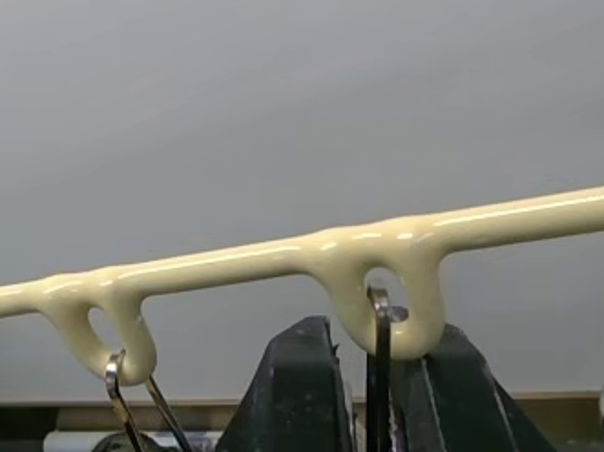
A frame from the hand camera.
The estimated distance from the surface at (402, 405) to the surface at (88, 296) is 50 mm.
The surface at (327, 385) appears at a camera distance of 75 mm.
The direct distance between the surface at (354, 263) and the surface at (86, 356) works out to 49 mm.
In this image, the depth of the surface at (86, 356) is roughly 112 mm.
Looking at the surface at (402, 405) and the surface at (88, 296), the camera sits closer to the surface at (402, 405).
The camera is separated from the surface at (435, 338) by 85 mm.
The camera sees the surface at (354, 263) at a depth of 89 mm.
